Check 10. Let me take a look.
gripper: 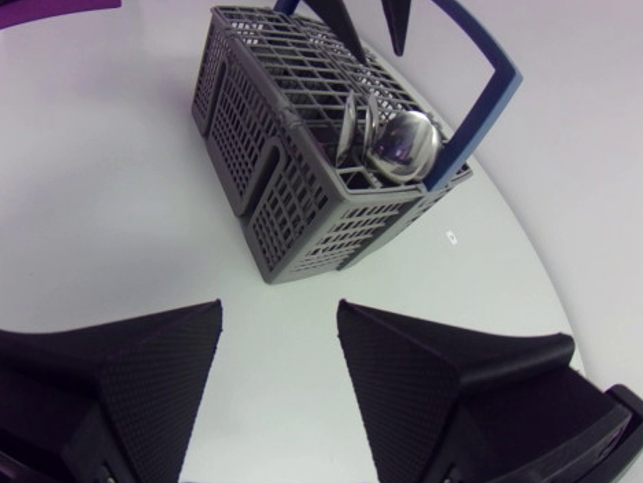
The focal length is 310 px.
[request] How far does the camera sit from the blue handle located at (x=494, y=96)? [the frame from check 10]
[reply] 129 mm
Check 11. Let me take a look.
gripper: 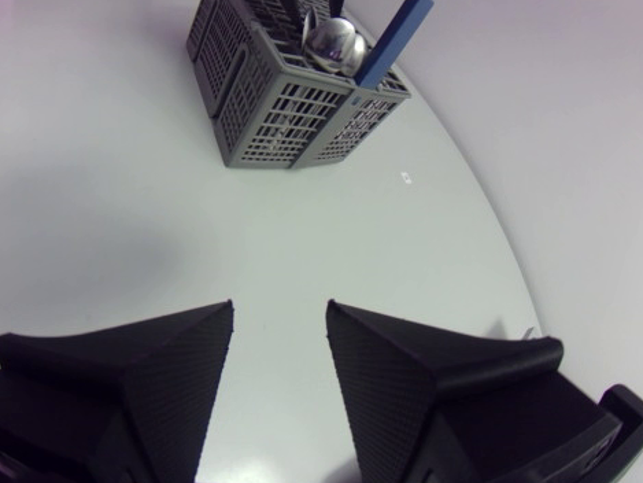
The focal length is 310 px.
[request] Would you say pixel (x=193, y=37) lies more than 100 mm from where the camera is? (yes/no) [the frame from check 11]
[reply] yes
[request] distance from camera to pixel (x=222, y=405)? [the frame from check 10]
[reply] 175 mm
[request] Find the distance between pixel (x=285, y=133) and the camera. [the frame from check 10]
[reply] 168 mm
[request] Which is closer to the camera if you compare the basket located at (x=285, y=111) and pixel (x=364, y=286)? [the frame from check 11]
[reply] the basket located at (x=285, y=111)
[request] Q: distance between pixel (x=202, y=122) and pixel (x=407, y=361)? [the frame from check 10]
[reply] 282 mm
